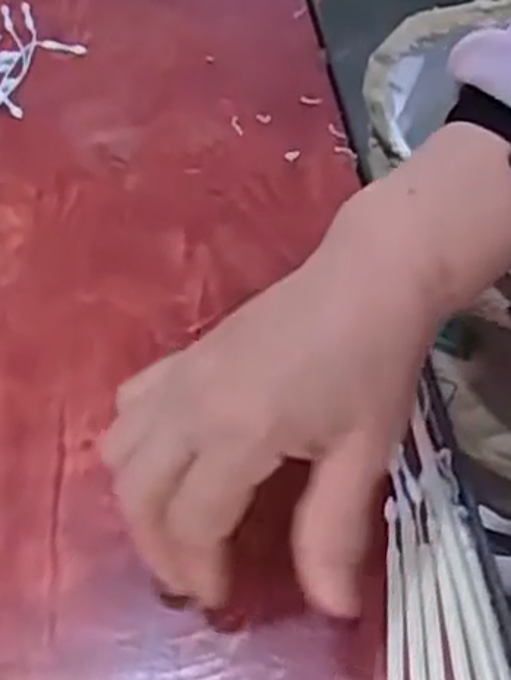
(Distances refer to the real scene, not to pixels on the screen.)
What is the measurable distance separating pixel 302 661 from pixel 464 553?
0.074 meters

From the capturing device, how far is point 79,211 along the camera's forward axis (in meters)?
0.520

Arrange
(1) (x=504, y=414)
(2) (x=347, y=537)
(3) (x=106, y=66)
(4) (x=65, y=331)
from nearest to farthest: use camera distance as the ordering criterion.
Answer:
1. (2) (x=347, y=537)
2. (4) (x=65, y=331)
3. (3) (x=106, y=66)
4. (1) (x=504, y=414)

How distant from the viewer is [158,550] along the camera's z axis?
34.5 centimetres

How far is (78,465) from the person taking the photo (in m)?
0.415

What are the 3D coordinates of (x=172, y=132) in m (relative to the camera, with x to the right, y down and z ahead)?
(-0.050, -0.124, 0.551)

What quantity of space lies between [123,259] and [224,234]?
0.178 feet

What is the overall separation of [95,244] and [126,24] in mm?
201

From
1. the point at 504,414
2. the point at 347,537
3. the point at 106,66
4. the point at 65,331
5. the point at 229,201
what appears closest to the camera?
the point at 347,537

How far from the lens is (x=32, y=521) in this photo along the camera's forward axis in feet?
1.320

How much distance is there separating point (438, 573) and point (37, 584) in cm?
15.8

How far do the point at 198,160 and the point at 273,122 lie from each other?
5.3cm

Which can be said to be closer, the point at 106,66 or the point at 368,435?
the point at 368,435

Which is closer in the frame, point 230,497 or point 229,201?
point 230,497

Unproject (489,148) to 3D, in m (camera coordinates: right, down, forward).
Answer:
(0.087, -0.072, 0.347)

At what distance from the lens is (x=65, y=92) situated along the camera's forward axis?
58.3 centimetres

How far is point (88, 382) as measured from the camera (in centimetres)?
44.0

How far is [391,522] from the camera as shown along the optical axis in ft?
1.274

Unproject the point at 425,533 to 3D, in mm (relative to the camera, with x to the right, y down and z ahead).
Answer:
(67, 75, 382)

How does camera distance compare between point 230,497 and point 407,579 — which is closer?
point 230,497

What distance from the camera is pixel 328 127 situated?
53.6 centimetres

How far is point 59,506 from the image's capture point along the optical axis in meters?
0.405

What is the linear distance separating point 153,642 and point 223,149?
28.1 cm
